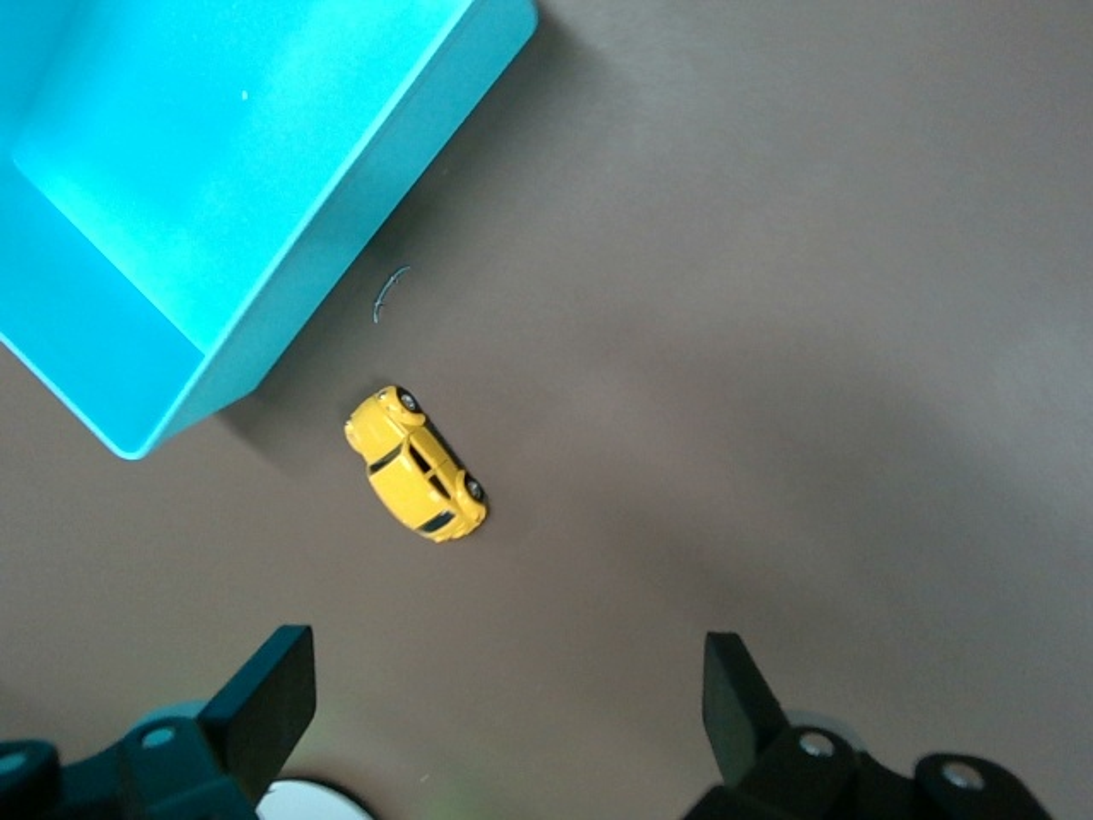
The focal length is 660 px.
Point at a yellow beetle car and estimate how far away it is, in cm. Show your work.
Position in the image: (414, 467)
Edges: (363, 402), (463, 536)
Span in pixels = sqrt((463 - 363)^2 + (536 - 402)^2) = 167 px
Real span ≈ 10.4 cm
Distance = focal length * real span / span in pixels = 660 * 10.4 / 167 = 41.1 cm
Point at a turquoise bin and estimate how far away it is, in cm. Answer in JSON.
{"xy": [327, 257], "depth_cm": 35.6}
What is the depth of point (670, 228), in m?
0.35
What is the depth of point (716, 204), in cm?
34.5
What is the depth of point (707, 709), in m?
0.15
